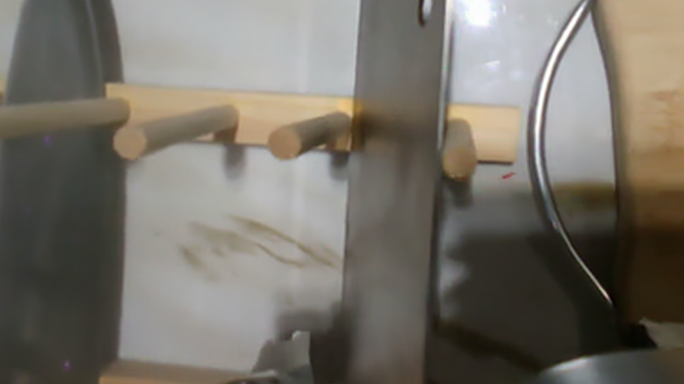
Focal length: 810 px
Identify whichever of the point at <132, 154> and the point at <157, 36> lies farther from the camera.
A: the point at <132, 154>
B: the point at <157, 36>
B

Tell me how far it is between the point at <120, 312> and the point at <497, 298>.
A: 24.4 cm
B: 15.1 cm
B

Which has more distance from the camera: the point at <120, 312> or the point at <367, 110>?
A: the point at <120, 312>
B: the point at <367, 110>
A

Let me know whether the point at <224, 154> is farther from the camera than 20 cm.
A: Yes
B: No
A

